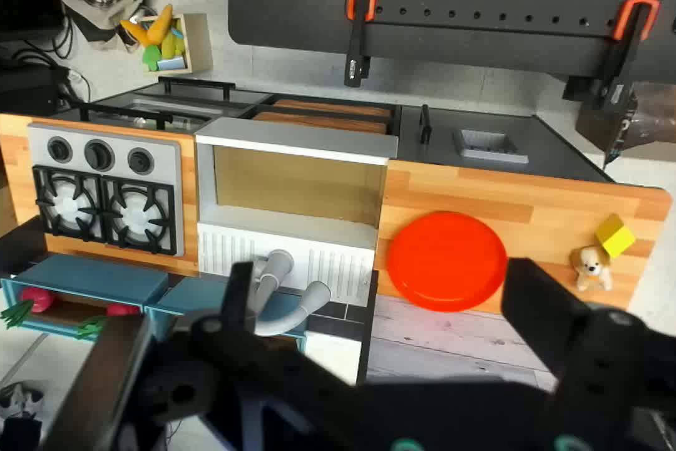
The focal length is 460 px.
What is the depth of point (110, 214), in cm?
90.3
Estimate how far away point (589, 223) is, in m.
0.696
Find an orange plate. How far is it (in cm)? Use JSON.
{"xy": [447, 260], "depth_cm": 76.7}
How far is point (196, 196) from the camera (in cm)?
87.3
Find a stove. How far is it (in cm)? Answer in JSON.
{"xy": [109, 193], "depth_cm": 88.4}
